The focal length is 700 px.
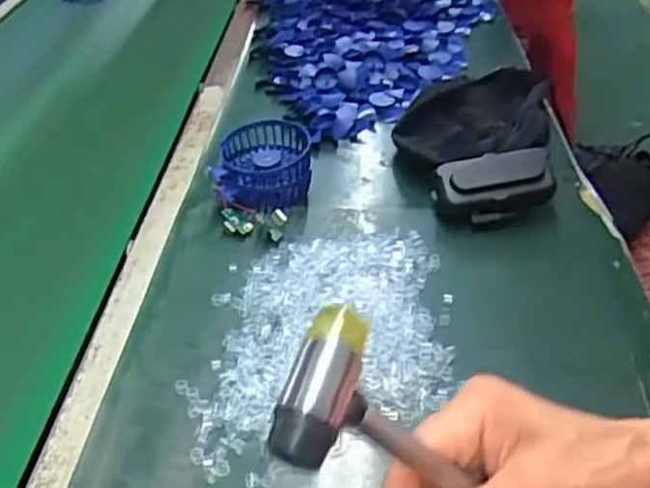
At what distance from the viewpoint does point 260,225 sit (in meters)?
0.64

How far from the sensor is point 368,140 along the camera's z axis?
0.80 meters

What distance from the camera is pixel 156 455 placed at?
456 millimetres

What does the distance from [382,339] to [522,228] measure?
20.7 centimetres

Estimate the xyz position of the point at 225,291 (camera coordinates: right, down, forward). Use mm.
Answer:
(-83, 39, 577)

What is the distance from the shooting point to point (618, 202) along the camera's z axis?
1019 mm

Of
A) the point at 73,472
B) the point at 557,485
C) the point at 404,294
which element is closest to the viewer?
the point at 557,485

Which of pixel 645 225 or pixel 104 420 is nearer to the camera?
pixel 104 420

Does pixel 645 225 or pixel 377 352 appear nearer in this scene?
pixel 377 352

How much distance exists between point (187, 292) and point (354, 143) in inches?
11.78

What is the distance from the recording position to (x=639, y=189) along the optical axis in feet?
3.38

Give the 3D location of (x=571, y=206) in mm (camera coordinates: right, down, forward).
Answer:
(232, -35, 671)

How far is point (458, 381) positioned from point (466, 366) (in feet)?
0.06

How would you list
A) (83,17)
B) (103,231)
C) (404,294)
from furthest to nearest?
(103,231) → (83,17) → (404,294)

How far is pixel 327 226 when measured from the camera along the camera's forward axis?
64.6cm

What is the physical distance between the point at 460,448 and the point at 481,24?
0.88m

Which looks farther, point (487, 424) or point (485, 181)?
point (485, 181)

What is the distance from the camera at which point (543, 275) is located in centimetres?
60.2

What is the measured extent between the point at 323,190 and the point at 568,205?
237 millimetres

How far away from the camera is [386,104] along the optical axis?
840 mm

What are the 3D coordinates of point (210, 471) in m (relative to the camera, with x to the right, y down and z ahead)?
(-0.073, 0.146, 0.443)

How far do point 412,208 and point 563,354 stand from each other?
20.6 centimetres

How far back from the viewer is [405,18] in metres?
1.00
